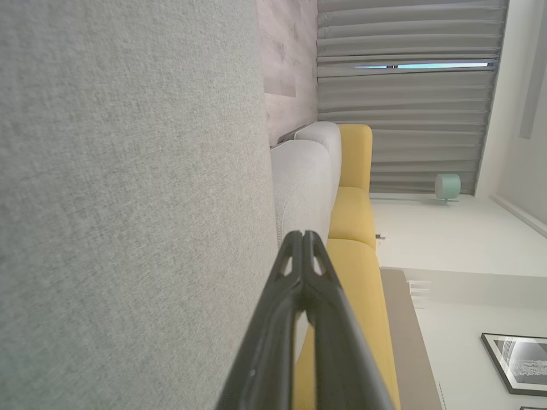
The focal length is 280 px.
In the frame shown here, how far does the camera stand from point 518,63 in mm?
2704

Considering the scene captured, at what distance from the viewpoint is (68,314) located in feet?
0.39

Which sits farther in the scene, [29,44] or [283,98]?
[283,98]

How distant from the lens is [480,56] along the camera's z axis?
9.340 feet

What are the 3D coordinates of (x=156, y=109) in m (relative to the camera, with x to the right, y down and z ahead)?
(-0.065, -0.054, 0.164)

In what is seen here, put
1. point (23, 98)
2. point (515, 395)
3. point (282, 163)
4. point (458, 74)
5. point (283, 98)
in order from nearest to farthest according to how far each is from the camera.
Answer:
point (23, 98) → point (282, 163) → point (515, 395) → point (283, 98) → point (458, 74)

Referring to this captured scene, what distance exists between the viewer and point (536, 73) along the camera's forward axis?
8.411ft

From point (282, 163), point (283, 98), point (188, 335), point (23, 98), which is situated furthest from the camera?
point (283, 98)

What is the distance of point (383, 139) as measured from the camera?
11.158ft

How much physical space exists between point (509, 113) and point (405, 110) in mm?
1138

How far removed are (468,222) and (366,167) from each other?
114.1 centimetres

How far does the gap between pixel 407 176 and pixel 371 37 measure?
1.69m

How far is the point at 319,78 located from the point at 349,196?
1.72 metres

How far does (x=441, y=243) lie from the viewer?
7.201 feet

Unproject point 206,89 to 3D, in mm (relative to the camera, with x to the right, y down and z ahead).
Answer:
(-49, -87, 216)

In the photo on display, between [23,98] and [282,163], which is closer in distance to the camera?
[23,98]

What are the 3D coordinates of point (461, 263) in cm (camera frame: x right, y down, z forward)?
(137.7, 42.8, 188.9)

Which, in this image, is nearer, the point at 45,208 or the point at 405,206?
the point at 45,208

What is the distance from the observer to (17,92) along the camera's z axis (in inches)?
3.97

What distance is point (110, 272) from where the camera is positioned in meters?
0.14

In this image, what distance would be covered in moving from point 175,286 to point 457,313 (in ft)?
7.20

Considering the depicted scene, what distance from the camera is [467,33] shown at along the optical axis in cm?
281.8

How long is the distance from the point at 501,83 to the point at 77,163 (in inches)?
155.41
